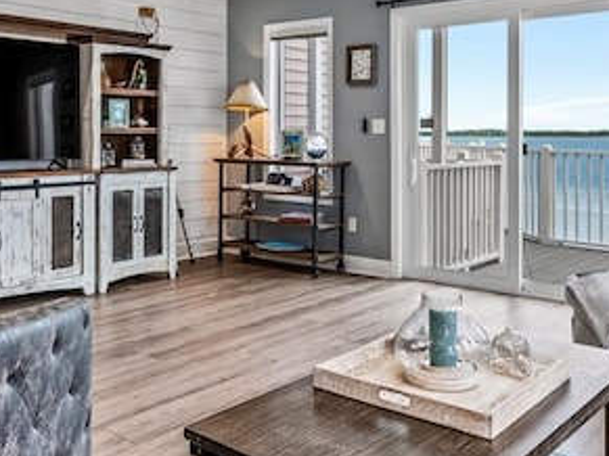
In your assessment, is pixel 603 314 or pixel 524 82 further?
pixel 524 82

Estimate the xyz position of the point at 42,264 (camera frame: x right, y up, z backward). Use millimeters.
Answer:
(-1704, -220, -4669)

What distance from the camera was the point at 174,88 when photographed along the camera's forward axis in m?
6.00

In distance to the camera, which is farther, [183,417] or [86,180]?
[86,180]

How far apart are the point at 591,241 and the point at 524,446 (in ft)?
15.4

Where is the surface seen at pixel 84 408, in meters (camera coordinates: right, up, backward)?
(-0.54, -0.44, -1.82)

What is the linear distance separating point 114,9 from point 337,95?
1.93 meters

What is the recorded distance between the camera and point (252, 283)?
17.3 ft

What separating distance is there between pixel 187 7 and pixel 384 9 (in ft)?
5.95

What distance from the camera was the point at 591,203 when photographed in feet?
18.6

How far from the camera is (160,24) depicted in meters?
5.79

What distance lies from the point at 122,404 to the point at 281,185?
3.22 m

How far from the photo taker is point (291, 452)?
152cm

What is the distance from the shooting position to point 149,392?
123 inches

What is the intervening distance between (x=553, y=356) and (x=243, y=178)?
4658mm

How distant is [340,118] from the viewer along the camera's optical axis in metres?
5.69

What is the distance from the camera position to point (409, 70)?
17.2ft

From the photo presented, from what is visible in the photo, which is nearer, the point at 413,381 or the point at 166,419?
the point at 413,381

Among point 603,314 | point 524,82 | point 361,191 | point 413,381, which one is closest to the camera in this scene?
point 413,381

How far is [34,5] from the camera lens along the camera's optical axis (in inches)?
195

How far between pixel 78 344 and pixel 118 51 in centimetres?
378

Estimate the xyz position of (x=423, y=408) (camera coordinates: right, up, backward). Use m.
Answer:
(0.28, -0.41, -1.67)

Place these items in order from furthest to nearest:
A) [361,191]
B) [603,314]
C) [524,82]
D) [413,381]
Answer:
1. [361,191]
2. [524,82]
3. [603,314]
4. [413,381]
